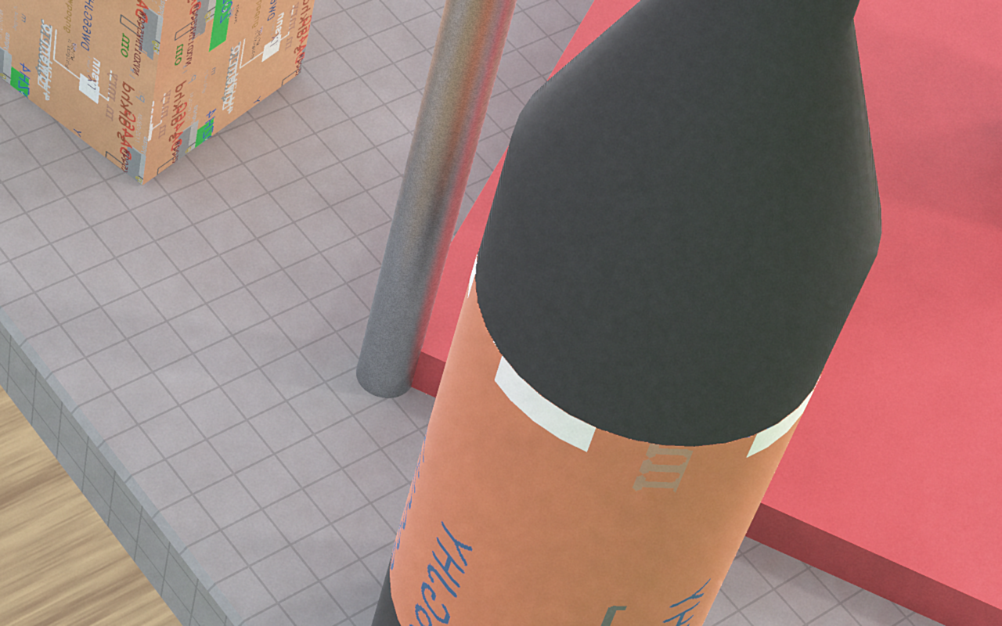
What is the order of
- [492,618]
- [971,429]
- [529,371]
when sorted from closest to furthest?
[529,371], [492,618], [971,429]

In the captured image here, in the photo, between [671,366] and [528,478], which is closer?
[671,366]

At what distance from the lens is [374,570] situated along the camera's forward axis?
0.639 metres

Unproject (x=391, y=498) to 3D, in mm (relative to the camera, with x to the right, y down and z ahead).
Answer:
(-29, 49, 655)

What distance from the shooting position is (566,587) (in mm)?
530

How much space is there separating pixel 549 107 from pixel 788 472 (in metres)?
0.219

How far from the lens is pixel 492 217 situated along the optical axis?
494 mm

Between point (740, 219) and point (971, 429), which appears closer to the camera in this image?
point (740, 219)

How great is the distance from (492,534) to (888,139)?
0.278 metres

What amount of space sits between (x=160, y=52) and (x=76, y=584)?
33.36 inches

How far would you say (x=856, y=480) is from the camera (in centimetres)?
66.9

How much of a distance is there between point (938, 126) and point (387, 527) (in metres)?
0.234

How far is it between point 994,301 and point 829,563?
0.108m

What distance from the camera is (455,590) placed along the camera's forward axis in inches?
21.70

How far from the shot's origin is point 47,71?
70.6 centimetres

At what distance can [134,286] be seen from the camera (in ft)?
2.244

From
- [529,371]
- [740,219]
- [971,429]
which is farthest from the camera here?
[971,429]

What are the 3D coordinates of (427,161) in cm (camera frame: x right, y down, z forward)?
(-1.8, -3.7, 60.6)

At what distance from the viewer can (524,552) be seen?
52.6 centimetres

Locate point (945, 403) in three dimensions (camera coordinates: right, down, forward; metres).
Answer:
(0.125, 0.025, 0.693)

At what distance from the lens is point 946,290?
0.722 metres

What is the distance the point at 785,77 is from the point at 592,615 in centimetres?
14.8
